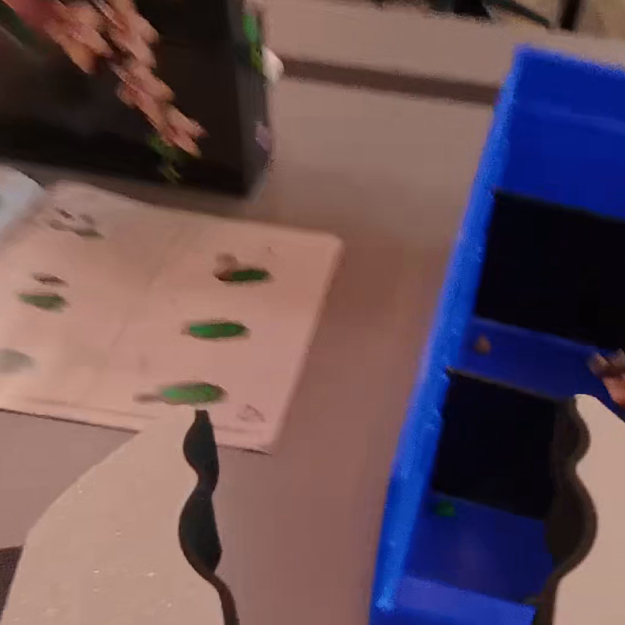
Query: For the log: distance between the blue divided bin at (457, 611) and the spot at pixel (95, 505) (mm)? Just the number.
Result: 128
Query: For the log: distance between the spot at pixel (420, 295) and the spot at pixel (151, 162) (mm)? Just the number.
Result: 201
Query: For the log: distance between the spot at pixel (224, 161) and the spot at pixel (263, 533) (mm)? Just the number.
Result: 263
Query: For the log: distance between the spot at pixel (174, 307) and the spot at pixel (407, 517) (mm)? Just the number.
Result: 230
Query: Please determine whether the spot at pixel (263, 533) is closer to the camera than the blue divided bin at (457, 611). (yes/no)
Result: no
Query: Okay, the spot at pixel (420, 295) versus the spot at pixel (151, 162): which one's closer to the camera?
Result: spot at pixel (420, 295)
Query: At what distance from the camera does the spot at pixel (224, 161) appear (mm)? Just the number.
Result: 453
